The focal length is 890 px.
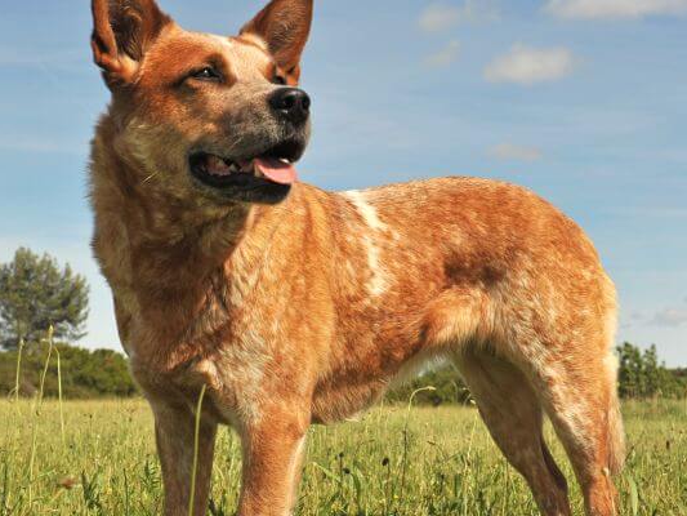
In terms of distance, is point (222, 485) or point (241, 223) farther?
point (222, 485)

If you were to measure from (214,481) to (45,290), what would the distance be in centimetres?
6525

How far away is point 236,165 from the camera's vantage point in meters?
3.96

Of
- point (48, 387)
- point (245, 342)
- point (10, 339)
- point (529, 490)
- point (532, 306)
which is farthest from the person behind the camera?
point (10, 339)

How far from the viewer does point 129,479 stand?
20.6 feet

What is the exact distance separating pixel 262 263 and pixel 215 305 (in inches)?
11.3

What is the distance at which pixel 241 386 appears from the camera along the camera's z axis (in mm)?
4005

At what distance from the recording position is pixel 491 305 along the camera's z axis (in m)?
5.05

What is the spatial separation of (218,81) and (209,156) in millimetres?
365

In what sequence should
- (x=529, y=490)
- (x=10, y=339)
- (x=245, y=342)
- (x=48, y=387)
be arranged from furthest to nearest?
1. (x=10, y=339)
2. (x=48, y=387)
3. (x=529, y=490)
4. (x=245, y=342)

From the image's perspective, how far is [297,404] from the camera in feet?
13.4

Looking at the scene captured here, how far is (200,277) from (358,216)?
1199mm

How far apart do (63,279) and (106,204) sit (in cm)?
6554

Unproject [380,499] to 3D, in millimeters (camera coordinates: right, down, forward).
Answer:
(232, 1493, 5526)

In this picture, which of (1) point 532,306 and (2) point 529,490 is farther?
(2) point 529,490

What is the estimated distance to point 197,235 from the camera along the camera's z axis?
416 cm

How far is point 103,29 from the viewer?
4.09 m

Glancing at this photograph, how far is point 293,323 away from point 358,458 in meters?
3.23

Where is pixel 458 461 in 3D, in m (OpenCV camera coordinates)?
(0.90, 1.59, 6.95)

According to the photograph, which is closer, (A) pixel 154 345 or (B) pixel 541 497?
(A) pixel 154 345

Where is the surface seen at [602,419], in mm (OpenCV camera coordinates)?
(1515, 948, 5139)

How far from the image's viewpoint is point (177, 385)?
4.15 meters

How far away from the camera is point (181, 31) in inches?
173
